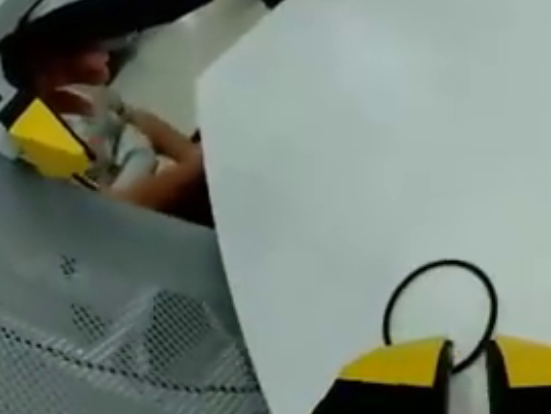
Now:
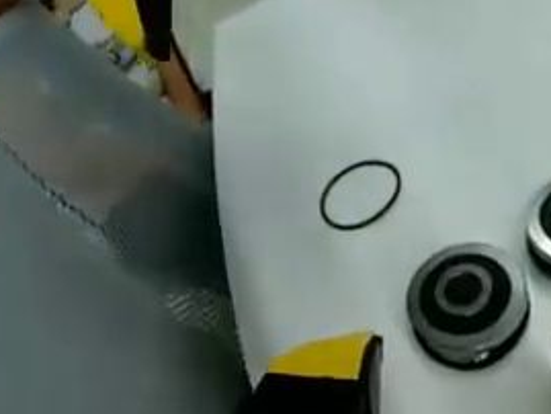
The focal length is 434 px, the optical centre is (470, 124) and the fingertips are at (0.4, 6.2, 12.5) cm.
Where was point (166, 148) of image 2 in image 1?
[167, 267]
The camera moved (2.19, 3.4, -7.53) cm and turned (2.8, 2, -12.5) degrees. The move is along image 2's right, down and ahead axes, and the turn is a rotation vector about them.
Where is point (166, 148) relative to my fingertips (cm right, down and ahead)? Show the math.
In image 1: (167, 267)
Lens distortion: too large to triangulate
Estimated depth ~ 24.9 cm
Right of the camera ~ -21.2 cm
Down from the camera ~ 1.7 cm
From the fingertips = (right, down, depth) - fingertips = (-21.2, 1.7, 24.9) - (0.4, 6.2, 12.5) = (-21.6, -4.5, 12.4) cm
Between the fingers? no
